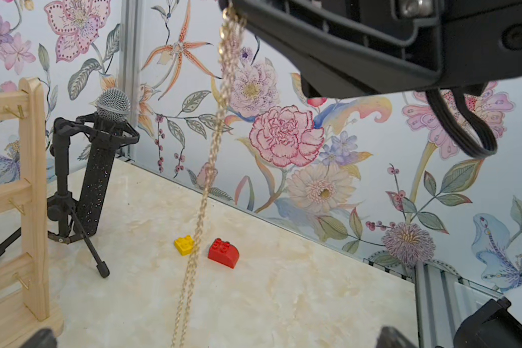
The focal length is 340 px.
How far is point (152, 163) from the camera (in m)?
0.919
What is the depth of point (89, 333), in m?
0.423
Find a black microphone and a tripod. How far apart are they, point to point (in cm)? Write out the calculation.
Black microphone: pixel (114, 102), depth ~ 51.4 cm
Tripod: pixel (77, 213), depth ~ 55.5 cm
Difference in the image plane ~ 17.9 cm
Depth difference = 55.5 - 51.4 = 4.1 cm
Total distance = sqrt(difference in the image plane**2 + depth difference**2) = sqrt(17.9**2 + 4.1**2) = 18.4 cm
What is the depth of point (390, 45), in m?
0.104
